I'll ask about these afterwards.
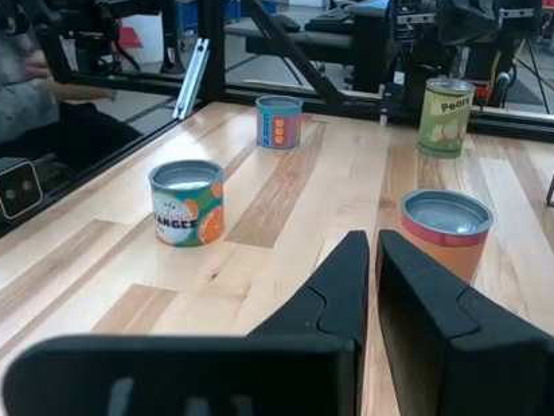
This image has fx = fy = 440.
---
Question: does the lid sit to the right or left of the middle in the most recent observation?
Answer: right

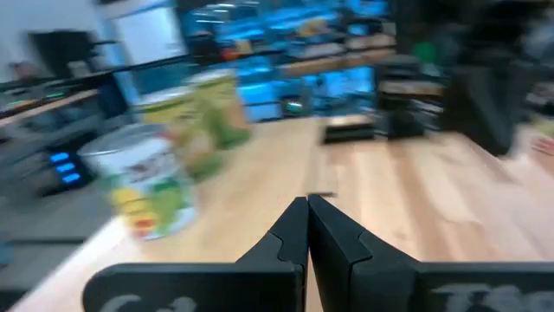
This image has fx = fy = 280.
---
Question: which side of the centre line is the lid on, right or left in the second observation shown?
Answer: left

